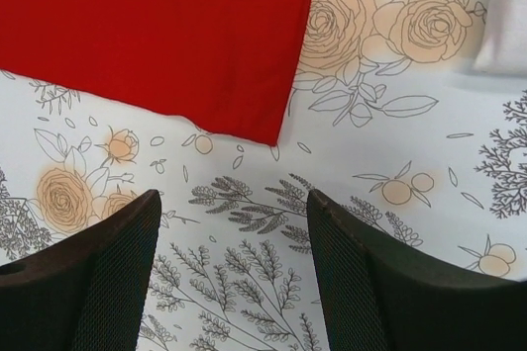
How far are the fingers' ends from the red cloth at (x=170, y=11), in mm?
The red cloth at (x=170, y=11) is 92 mm away.
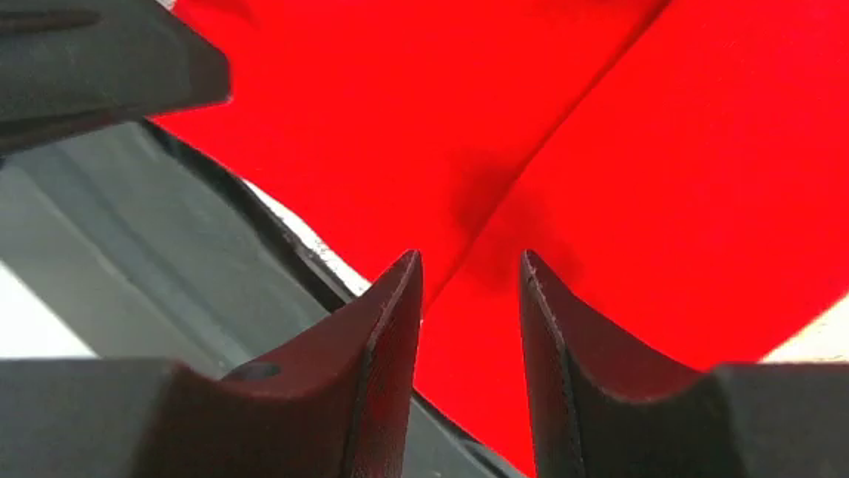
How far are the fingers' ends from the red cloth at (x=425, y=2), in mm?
The red cloth at (x=425, y=2) is 72 mm away.
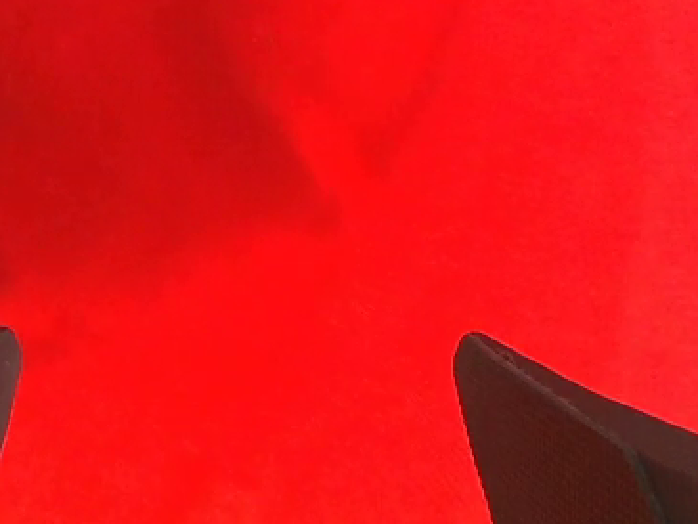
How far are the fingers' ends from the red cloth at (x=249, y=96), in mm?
The red cloth at (x=249, y=96) is 51 mm away.
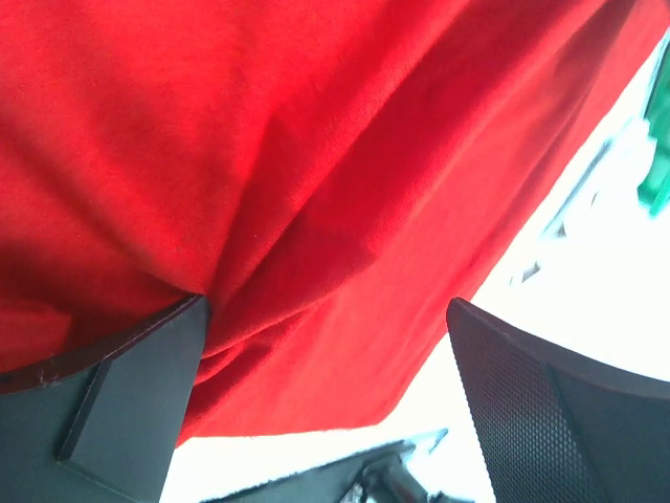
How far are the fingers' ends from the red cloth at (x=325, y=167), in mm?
The red cloth at (x=325, y=167) is 49 mm away.
